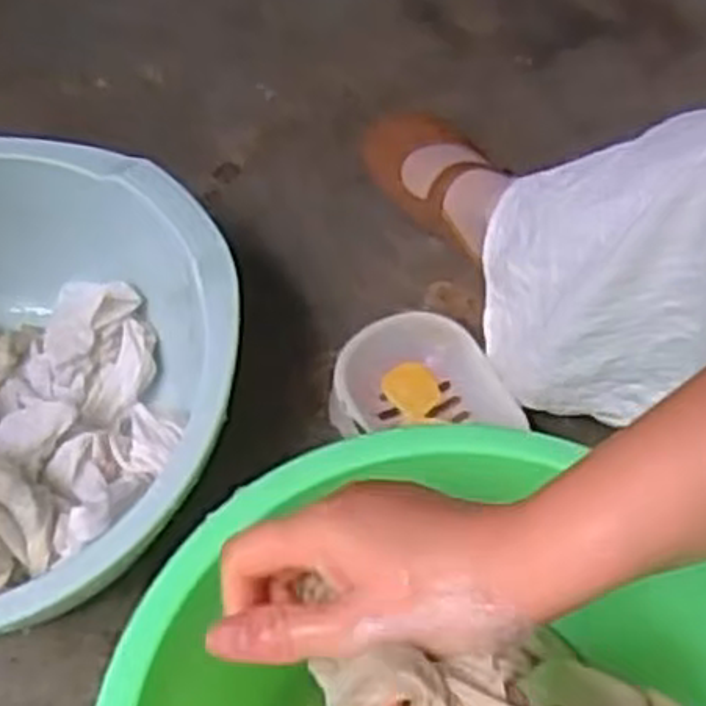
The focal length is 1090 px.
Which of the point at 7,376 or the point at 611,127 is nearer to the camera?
the point at 7,376

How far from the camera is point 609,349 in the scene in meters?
0.64

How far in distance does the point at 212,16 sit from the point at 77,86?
14.4 centimetres

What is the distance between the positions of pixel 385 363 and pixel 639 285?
10.55 inches

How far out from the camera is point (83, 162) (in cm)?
75.7

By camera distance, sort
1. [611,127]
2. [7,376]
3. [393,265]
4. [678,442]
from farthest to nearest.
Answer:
[611,127]
[393,265]
[7,376]
[678,442]

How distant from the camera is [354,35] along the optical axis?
3.311 ft

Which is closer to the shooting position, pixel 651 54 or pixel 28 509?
pixel 28 509

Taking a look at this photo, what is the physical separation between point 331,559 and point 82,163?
0.45 meters

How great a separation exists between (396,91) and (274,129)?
0.12 metres

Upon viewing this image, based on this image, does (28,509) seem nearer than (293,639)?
No

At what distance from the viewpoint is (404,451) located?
0.51 metres

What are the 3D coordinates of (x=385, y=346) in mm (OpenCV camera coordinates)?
(24, -5, 811)

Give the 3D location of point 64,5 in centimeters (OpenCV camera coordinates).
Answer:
(-27.4, -33.1, 102.2)

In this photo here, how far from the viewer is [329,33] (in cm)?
100.7

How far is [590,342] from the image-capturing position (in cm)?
64.2

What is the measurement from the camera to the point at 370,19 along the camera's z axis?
1.02 m

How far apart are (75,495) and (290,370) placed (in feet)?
0.64

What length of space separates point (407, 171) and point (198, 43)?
26.5cm

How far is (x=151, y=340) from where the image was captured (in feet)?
2.70

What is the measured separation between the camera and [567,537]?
1.240 ft

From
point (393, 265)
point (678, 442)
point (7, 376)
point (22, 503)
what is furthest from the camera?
point (393, 265)

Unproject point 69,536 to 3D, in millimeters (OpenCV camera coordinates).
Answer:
(-178, 114, 688)
